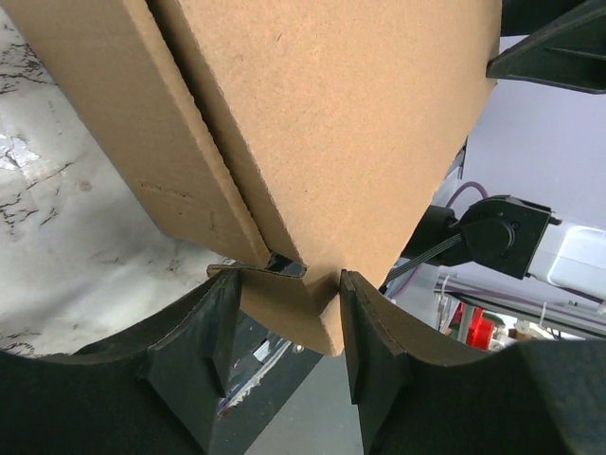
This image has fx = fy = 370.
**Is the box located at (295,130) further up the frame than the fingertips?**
Yes.

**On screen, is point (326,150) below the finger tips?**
No.

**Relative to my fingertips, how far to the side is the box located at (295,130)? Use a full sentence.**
In the left-right direction, the box located at (295,130) is displaced from the claw by 0.004 meters to the right.

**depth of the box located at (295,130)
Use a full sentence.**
The estimated depth of the box located at (295,130) from the camera is 0.115 meters.

